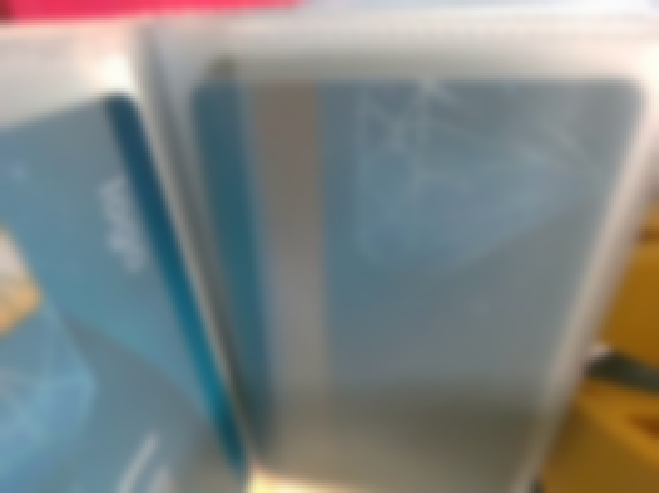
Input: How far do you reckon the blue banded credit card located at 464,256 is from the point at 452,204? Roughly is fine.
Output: 9 mm
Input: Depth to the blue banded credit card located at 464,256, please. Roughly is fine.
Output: 58 mm
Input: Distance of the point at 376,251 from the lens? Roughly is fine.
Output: 60 mm
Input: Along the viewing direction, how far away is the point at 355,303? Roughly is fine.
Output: 66 mm
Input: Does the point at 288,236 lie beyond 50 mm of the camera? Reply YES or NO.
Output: YES
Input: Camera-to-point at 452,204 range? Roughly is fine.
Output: 55 mm
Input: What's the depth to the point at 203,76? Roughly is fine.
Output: 52 mm
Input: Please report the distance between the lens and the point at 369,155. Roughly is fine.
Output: 53 mm
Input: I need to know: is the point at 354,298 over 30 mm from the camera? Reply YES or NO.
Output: YES
